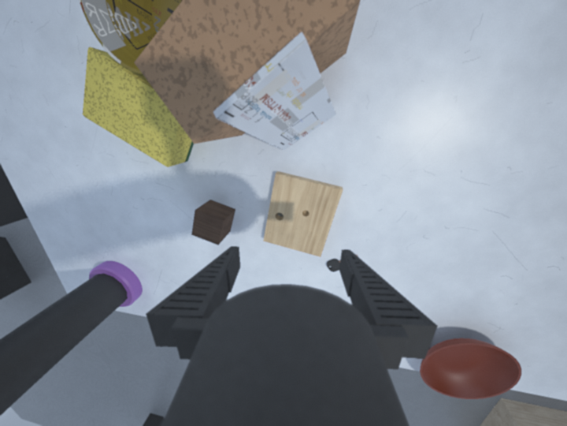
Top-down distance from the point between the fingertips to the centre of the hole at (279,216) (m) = 0.035
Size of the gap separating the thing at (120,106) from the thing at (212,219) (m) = 0.055
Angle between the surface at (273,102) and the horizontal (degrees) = 70
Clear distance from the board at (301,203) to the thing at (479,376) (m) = 0.196
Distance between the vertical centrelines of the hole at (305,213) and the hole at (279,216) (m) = 0.033
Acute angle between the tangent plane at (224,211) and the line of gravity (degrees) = 0
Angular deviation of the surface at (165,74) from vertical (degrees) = 90
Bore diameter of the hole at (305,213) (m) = 0.008
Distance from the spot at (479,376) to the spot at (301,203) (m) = 0.362
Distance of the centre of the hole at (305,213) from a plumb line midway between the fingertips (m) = 0.011
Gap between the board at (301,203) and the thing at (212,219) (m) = 0.046
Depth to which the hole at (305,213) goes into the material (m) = 0.008
